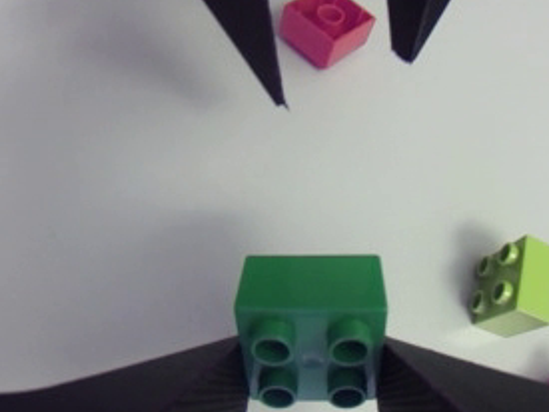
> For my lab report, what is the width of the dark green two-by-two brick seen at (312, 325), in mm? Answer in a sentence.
From the image, the width of the dark green two-by-two brick seen at (312, 325) is estimated at 33 mm.
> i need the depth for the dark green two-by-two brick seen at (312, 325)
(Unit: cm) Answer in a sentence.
The dark green two-by-two brick seen at (312, 325) is at a depth of 10.0 cm.
